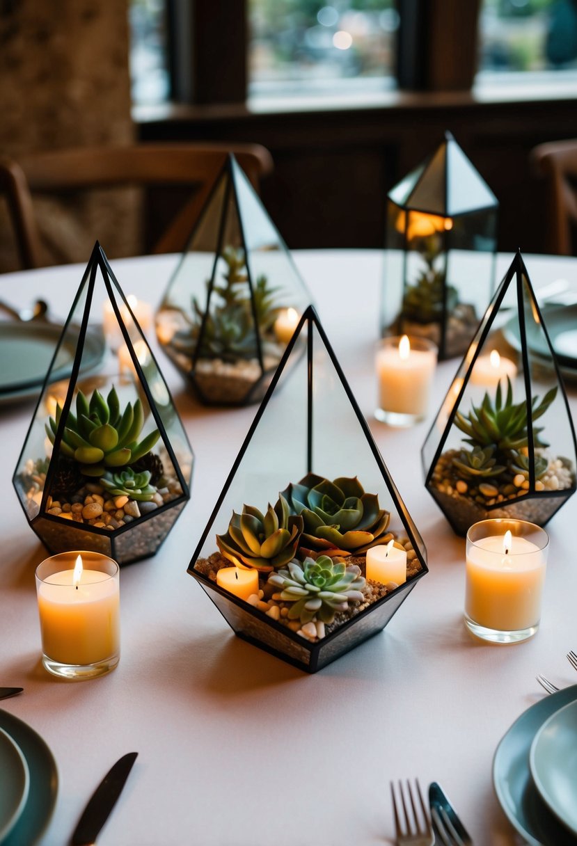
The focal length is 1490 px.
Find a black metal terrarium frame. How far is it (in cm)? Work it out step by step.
Position in the image: (256, 618)
Edges: (305, 668), (314, 310)
Size in pixels = sqrt((314 - 305)^2 + (668 - 310)^2) = 358 px
True size: about 21.9 cm
Depth = focal length * true size / size in pixels = 1490 * 21.9 / 358 = 91.1 cm
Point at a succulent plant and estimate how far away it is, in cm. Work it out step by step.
Position in the image: (101, 433)
Edges: (46, 430), (157, 435)
Size in pixels = sqrt((157 - 46)^2 + (435 - 430)^2) = 111 px
True size: about 7.5 cm
Depth = focal length * true size / size in pixels = 1490 * 7.5 / 111 = 100.7 cm
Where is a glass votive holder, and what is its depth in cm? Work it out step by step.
Position in the image: (504, 579)
Edges: (500, 643), (509, 520)
Size in pixels = sqrt((509 - 500)^2 + (643 - 520)^2) = 123 px
True size: about 7.8 cm
Depth = focal length * true size / size in pixels = 1490 * 7.8 / 123 = 94.5 cm
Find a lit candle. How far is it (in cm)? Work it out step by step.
Position in the image: (78, 611)
Edges: (76, 552), (81, 673)
Size in pixels = sqrt((81 - 76)^2 + (673 - 552)^2) = 121 px
True size: about 7.3 cm
Depth = focal length * true size / size in pixels = 1490 * 7.3 / 121 = 89.9 cm
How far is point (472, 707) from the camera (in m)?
0.88
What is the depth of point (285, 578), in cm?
89.0
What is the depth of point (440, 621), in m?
0.96
